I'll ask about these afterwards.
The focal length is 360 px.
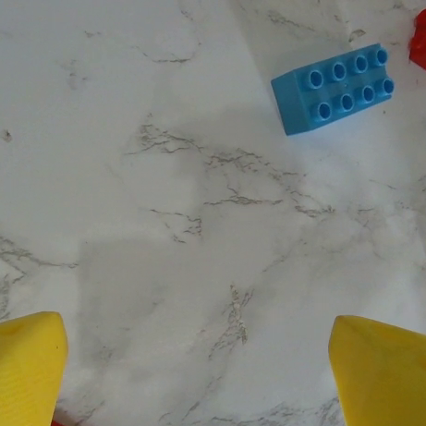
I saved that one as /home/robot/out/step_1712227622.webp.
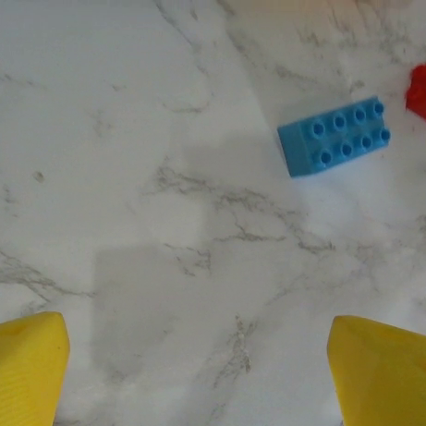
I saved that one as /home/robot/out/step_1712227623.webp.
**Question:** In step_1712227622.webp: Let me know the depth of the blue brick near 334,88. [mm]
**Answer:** 186 millimetres

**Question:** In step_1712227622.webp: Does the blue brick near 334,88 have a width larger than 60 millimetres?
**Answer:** no

